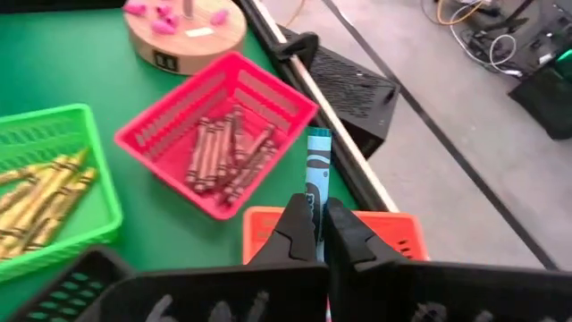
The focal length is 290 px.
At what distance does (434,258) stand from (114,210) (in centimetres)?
129.2

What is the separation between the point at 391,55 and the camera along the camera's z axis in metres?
1.941

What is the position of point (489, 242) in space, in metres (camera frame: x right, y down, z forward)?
(0.906, 0.364, 1.307)

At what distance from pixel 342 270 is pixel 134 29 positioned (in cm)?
35.1

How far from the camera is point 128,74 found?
32.6 cm

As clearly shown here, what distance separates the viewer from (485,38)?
87.66 inches

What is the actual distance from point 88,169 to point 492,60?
103.53 inches

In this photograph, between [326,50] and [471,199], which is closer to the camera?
[326,50]

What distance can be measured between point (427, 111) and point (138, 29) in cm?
172.4

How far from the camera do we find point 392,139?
5.015 ft

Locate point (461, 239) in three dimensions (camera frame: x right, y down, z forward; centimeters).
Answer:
(76.6, 34.2, 128.5)

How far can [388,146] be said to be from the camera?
149.2 centimetres

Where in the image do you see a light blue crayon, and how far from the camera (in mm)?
(317, 174), 101 mm

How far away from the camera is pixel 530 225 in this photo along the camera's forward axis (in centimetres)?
142.2

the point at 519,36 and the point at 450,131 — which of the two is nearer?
the point at 450,131

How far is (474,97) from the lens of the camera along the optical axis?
190.8cm

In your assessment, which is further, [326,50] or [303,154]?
[326,50]

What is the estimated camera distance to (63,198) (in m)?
0.236
